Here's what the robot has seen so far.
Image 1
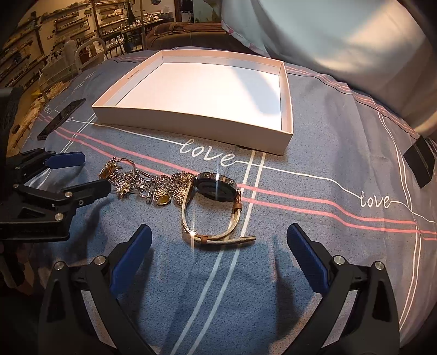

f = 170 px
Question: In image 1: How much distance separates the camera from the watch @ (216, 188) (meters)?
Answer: ~0.154 meters

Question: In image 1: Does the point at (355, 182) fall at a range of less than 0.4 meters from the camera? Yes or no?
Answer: yes

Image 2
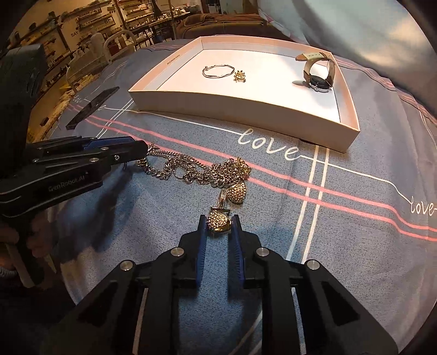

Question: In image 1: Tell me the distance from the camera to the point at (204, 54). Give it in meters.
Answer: ~0.313 meters

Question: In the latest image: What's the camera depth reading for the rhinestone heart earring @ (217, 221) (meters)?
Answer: ~0.119 meters

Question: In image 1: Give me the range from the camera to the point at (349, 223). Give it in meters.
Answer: ~0.148 meters

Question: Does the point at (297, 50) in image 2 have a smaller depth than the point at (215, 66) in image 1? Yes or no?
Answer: yes

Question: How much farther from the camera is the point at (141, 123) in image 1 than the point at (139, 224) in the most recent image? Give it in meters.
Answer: 0.077 meters

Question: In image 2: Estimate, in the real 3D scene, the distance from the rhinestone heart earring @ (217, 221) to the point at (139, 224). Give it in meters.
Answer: ~0.072 meters

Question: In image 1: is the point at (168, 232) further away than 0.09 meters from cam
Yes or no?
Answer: yes

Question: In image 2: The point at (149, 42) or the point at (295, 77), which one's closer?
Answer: the point at (295, 77)

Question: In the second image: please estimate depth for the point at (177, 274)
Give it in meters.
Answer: ~0.064 meters

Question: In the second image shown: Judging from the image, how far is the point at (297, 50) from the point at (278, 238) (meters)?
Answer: ~0.354 meters

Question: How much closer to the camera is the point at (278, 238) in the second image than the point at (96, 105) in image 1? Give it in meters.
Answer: 0.085 meters

